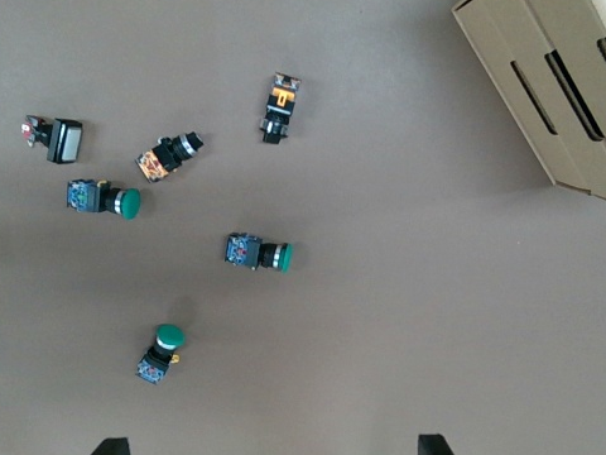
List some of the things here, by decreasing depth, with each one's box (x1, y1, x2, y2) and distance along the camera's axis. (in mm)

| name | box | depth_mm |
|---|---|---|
| small bottle with teal cap | [136, 325, 186, 384] | 646 |
| small bottle with teal cap | [67, 179, 141, 220] | 579 |
| small bottle with black cap | [135, 133, 203, 182] | 568 |

